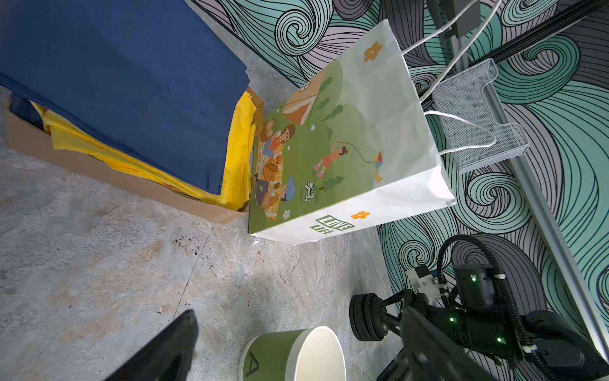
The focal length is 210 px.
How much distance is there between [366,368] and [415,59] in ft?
2.607

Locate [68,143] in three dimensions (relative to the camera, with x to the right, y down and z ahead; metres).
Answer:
(-0.166, -0.035, 0.153)

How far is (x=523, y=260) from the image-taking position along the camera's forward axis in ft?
1.868

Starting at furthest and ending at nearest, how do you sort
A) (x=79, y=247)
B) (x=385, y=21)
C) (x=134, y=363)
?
(x=385, y=21) > (x=79, y=247) > (x=134, y=363)

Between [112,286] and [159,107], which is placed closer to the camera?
[112,286]

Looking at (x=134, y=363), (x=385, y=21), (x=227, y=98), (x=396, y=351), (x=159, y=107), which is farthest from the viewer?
(x=396, y=351)

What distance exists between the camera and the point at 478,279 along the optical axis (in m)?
0.340

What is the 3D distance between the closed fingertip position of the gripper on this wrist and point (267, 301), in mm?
259

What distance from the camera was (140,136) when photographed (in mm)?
212

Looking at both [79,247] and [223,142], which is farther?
[223,142]

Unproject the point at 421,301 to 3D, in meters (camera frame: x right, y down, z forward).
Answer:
(0.225, 0.183, 0.395)

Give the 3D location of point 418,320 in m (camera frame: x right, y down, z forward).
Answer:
(0.047, 0.046, 0.084)

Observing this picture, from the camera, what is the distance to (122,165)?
0.181 metres

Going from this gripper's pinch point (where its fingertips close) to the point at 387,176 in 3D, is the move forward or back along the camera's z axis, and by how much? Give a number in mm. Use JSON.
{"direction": "forward", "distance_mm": 122}

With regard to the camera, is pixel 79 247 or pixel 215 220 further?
pixel 215 220

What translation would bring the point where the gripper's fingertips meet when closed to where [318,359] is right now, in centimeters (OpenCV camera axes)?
(2.2, 12.1, 14.6)

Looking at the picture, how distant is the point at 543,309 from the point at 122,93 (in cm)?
92.5

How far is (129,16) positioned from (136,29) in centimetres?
1.1

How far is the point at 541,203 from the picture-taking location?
21.35 inches

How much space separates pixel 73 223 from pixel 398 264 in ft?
2.709

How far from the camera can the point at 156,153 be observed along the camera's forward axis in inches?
8.73

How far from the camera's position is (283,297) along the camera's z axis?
353 mm

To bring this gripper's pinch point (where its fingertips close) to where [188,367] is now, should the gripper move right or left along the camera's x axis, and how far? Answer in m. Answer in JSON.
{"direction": "left", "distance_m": 0.044}

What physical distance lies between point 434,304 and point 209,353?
411mm

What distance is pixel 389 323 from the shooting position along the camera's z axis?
461 millimetres

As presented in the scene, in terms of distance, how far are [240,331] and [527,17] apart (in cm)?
96.8

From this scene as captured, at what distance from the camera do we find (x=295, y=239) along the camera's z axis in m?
0.357
